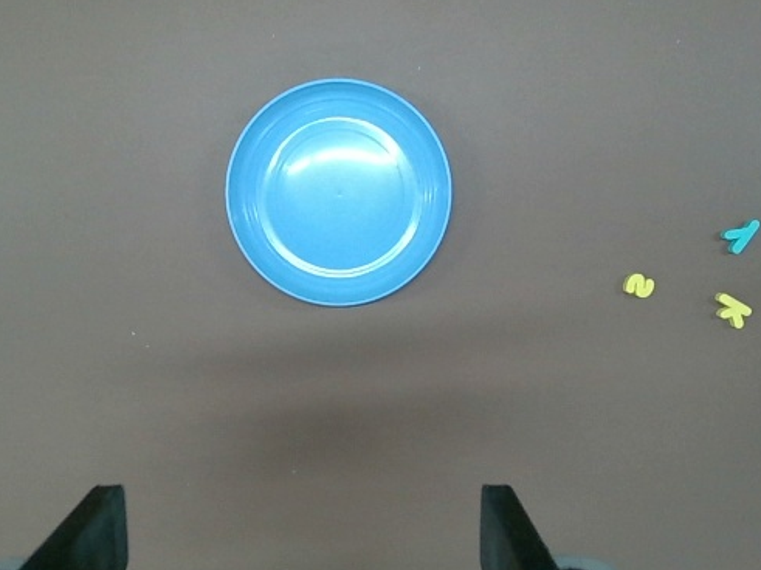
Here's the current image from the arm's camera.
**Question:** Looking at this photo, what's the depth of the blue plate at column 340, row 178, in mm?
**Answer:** 540 millimeters.

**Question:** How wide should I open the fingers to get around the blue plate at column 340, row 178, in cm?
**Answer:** 19.5 centimeters.

